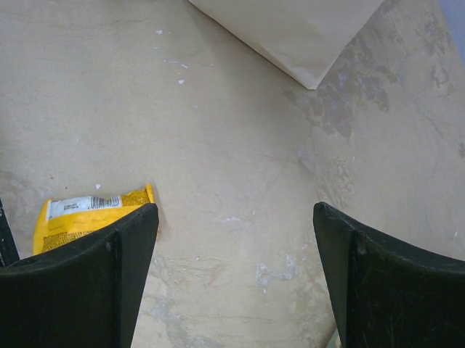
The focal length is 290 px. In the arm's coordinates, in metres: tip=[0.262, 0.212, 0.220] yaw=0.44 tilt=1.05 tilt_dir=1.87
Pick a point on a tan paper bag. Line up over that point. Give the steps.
Tan paper bag: at (301, 35)
Going straight down, the gripper lands at: (197, 214)
Error right in the image ≈ 0.111 m
Error up in the image ≈ 0.208 m
Image right, in the arm's axes = (cos(yaw), sin(yaw)) = (cos(0.44), sin(0.44)) = (0.905, 0.426)
Image up, in the arm's axes = (-sin(yaw), cos(yaw)) = (-0.426, 0.905)
Move = error right · image right + error up · image up = 0.111 · (0.905, 0.426) + 0.208 · (-0.426, 0.905) = (0.012, 0.236) m
Goal = tip + move = (0.262, 0.212) + (0.012, 0.236) = (0.274, 0.448) m
Length of the move = √(0.012² + 0.236²) = 0.236 m
Lined up before the move (within 0.02 m)? 0.236 ≥ 0.02, so no
